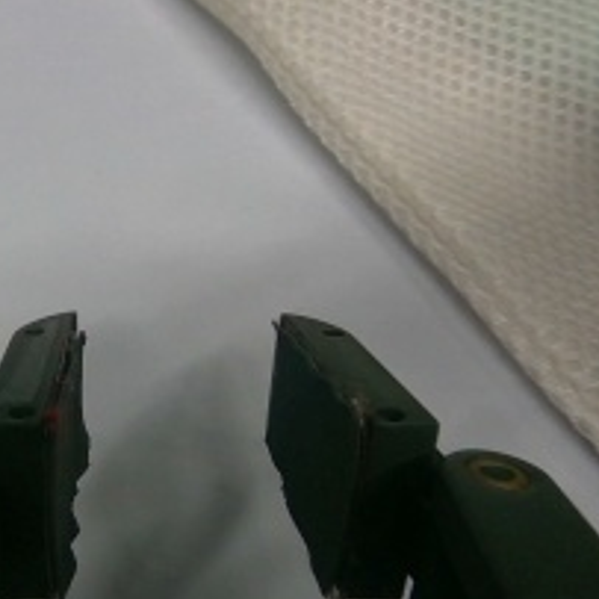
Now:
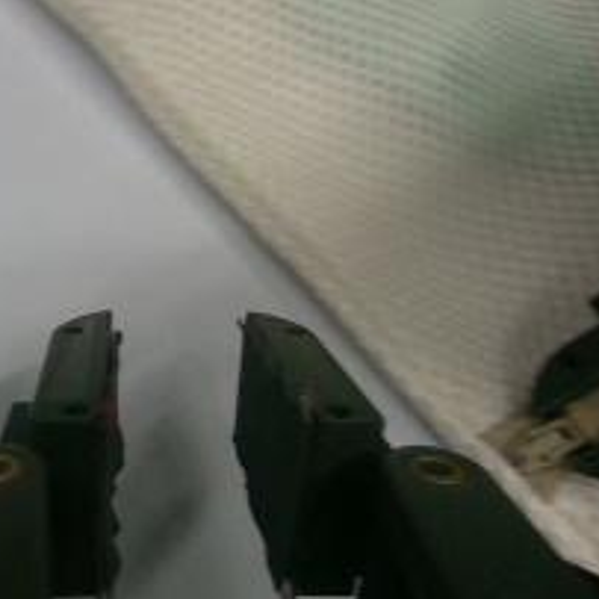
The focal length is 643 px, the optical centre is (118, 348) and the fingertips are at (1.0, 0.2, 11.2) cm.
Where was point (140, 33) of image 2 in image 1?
[293, 26]
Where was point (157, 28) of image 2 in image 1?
[312, 21]
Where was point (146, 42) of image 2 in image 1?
[298, 36]
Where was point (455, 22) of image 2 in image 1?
out of view
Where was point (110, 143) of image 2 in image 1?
[256, 138]
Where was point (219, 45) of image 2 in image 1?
[376, 40]
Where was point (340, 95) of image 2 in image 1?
[504, 93]
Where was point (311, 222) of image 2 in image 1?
[466, 227]
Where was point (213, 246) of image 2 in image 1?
[361, 246]
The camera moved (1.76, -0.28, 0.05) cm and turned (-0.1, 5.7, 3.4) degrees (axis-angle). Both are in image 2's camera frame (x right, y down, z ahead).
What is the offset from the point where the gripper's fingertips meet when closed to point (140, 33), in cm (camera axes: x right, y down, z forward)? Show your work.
In image 1: (293, 26)
Lens distortion: small
Without the rotation = (293, 26) rotated by (0.1, -5.7, -3.4) degrees = (207, 23)
Shift in x = 207 − 140 = 67 px
Pixels from centre = 207 − 118 = 89 px
Depth = (focal length × move right − pixels from centre × move ahead) ÷ shift = (643 × 1.76 − 89 × 0.05) ÷ 67 = (1131.68 − 4.45) ÷ 67 = 1127.23 ÷ 67 = 16.8 cm
Right of the camera = (x − centre x) × depth ÷ focal length = (140 − 118) × 16.8 ÷ 643 = 0.6 cm
Down from the camera = (y − centre y) × depth ÷ focal length = (33 − 348) × 16.8 ÷ 643 = -8.2 cm
From the fingertips = (right, down, depth) − fingertips = (0.6, -8.2, 16.8) − (1.0, 0.2, 11.2) = (-0.4, -8.4, 5.6) cm
Between the fingers? no
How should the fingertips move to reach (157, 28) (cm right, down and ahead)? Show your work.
In image 1: (312, 21)
Lens distortion: small
Without the rotation = (312, 21) rotated by (0.1, -5.7, -3.4) degrees = (225, 18)
Shift in x = 225 − 157 = 68 px
Pixels from centre = 225 − 118 = 107 px
Depth = (focal length × move right − pixels from centre × move ahead) ÷ shift = (643 × 1.76 − 107 × 0.05) ÷ 68 = (1131.68 − 5.35) ÷ 68 = 1126.33 ÷ 68 = 16.6 cm
Right of the camera = (x − centre x) × depth ÷ focal length = (157 − 118) × 16.6 ÷ 643 = 1.0 cm
Down from the camera = (y − centre y) × depth ÷ focal length = (28 − 348) × 16.6 ÷ 643 = -8.3 cm
From the fingertips = (right, down, depth) − fingertips = (1.0, -8.3, 16.6) − (1.0, 0.2, 11.2) = (0.0, -8.5, 5.4) cm
Between the fingers? no
